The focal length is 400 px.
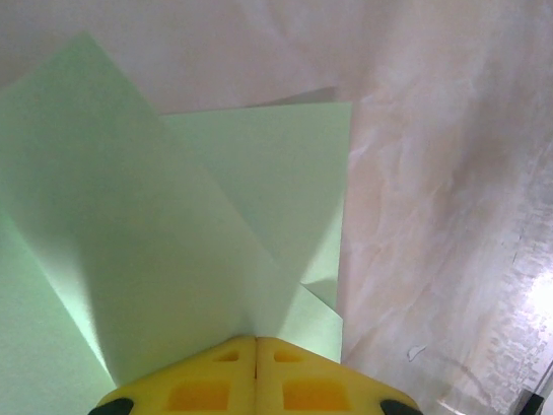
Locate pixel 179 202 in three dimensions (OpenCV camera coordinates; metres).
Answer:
(-0.018, -0.001, 0.072)

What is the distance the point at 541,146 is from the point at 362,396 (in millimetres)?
211

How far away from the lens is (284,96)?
8.3cm

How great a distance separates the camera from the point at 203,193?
75mm

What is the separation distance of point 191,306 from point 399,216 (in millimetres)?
77

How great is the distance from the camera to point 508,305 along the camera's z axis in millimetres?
260

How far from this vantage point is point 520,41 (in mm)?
164

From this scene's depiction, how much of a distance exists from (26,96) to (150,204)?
25 mm

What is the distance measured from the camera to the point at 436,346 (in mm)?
184

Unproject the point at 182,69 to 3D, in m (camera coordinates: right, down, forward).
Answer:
(-0.016, -0.023, 0.065)

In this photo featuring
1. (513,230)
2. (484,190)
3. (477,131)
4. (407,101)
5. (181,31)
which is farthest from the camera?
(513,230)

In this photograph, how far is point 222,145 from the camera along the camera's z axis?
7.5 centimetres

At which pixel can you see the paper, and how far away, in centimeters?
(137, 249), 6.9 centimeters

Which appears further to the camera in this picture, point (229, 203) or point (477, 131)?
point (477, 131)

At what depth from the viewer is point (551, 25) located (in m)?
0.185

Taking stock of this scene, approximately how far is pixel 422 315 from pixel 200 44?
140 mm

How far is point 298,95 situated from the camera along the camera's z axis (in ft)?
0.281

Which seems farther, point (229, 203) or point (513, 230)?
point (513, 230)
